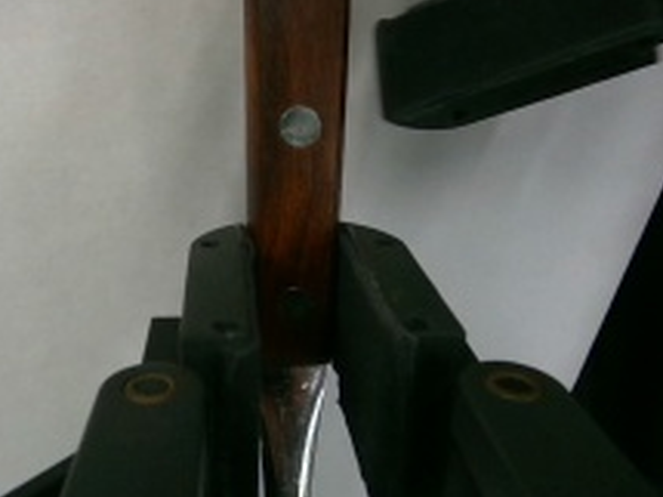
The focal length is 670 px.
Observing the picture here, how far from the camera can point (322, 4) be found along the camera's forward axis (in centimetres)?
7.8

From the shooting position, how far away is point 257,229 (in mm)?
87

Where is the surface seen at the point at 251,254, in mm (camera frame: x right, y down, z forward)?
(-11, 1, 87)

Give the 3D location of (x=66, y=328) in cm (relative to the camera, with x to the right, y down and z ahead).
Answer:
(-4.9, 1.5, 11.7)

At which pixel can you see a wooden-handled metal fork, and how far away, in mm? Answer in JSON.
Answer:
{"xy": [294, 97], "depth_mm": 81}

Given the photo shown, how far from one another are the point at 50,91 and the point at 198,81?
2.8 cm

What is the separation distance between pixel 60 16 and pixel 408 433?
9.6cm

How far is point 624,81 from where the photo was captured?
15.8 centimetres

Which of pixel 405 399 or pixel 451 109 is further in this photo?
pixel 451 109

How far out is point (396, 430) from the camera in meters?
0.073

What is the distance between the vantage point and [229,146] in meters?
0.128

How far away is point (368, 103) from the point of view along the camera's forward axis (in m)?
0.137

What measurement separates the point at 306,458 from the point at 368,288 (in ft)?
0.095

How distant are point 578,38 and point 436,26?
0.022 meters

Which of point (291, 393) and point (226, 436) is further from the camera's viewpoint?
point (291, 393)

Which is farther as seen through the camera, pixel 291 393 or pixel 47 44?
pixel 47 44

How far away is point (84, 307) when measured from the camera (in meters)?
0.118

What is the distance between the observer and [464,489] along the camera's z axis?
7.1cm
